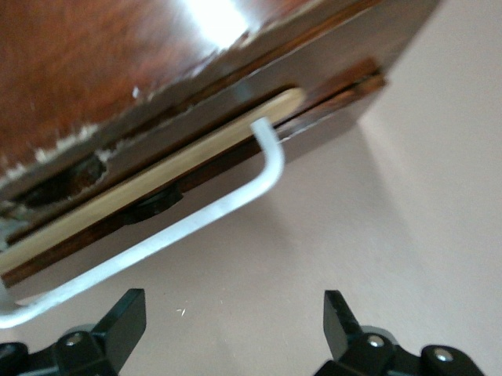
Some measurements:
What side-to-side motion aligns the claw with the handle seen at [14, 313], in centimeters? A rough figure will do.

It comes to 10cm to the left.

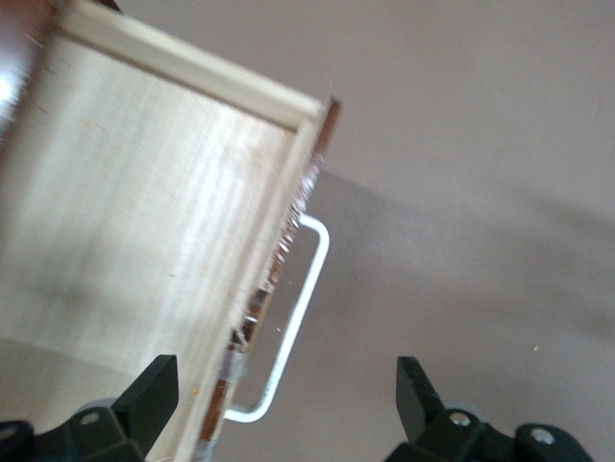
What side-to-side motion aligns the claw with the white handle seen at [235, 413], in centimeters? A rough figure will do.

It comes to 6cm to the left.

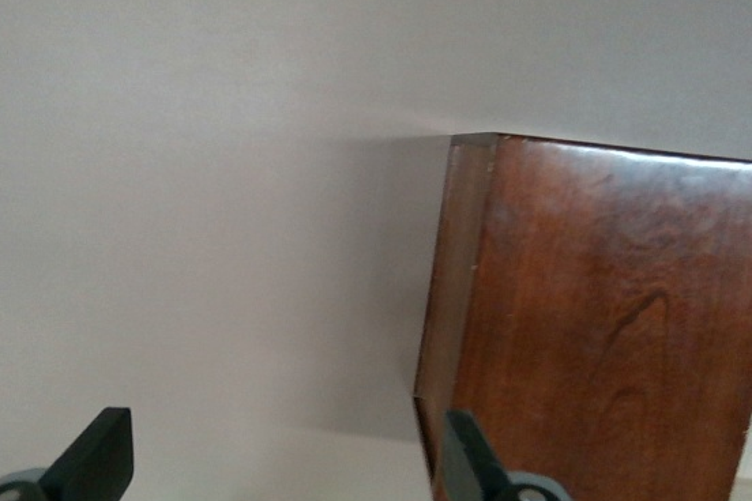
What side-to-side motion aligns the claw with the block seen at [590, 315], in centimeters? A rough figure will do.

It comes to 24cm to the right.

